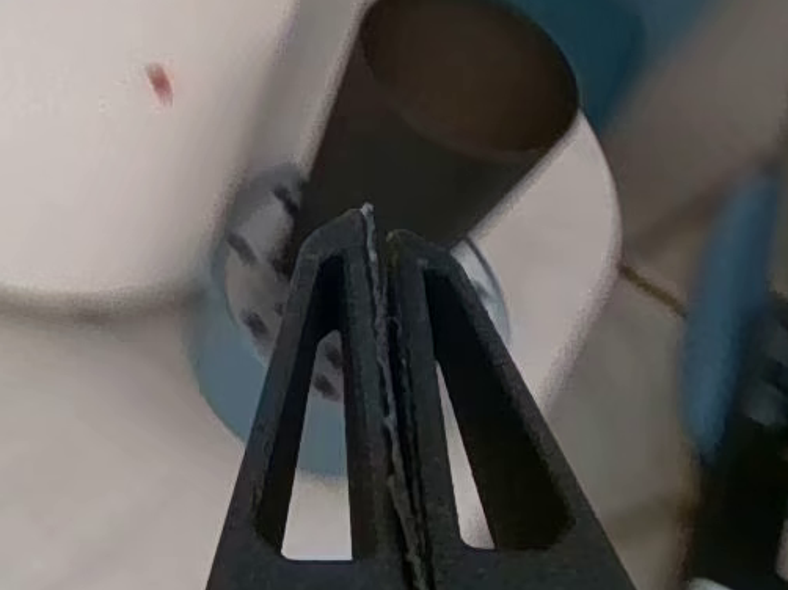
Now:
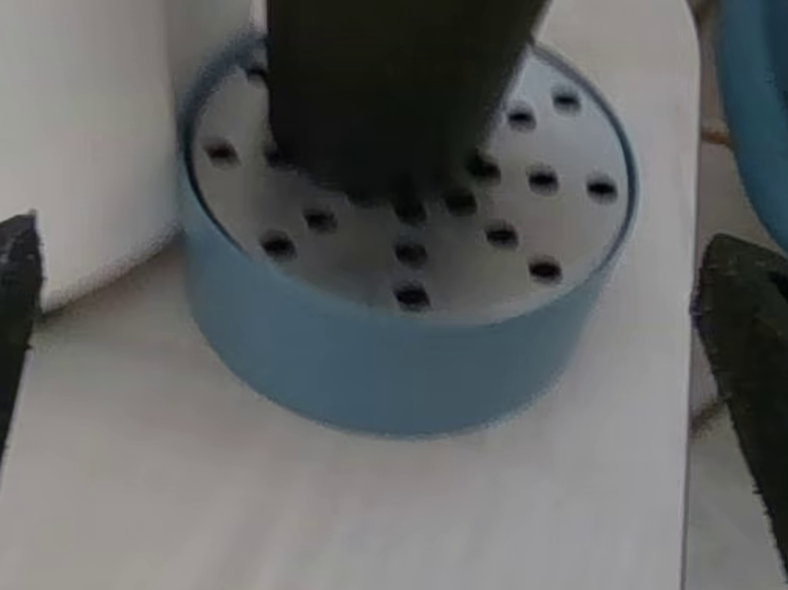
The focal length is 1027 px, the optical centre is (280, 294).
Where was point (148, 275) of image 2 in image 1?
[171, 311]
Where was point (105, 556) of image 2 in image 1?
[81, 482]
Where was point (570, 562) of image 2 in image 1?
hidden
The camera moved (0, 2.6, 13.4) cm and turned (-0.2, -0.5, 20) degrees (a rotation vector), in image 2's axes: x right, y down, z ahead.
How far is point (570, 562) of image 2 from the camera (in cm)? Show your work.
Same point in image 1: hidden, so can't triangulate
Estimated depth ≈ 25.9 cm
